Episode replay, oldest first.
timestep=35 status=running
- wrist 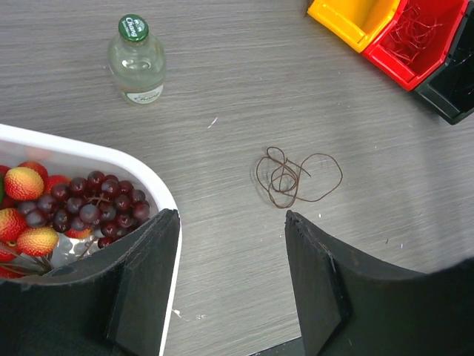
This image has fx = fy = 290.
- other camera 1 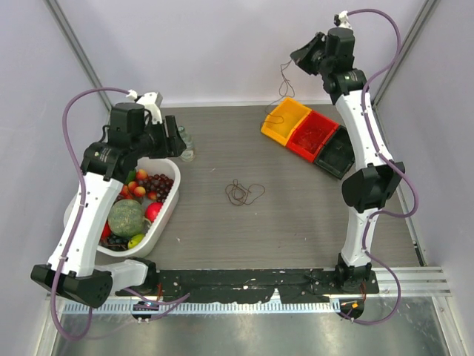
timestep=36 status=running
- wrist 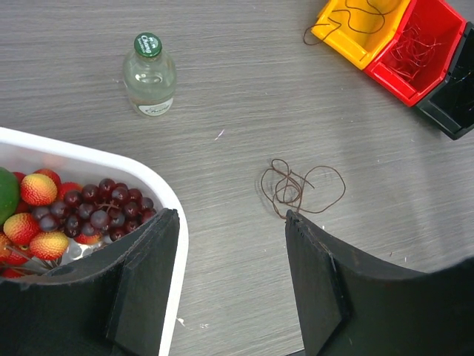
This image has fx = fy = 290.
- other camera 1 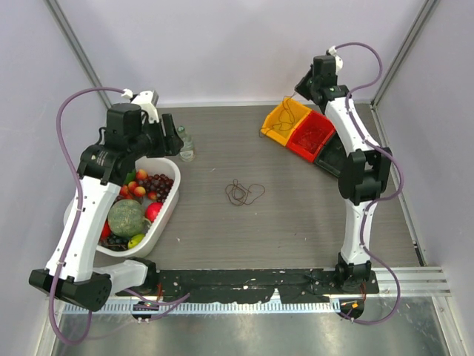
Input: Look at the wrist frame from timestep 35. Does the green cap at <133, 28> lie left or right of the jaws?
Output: Left.
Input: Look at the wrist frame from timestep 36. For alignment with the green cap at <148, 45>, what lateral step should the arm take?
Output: Left by 0.08 meters.
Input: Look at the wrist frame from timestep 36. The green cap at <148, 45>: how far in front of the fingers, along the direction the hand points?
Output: 0.21 meters.
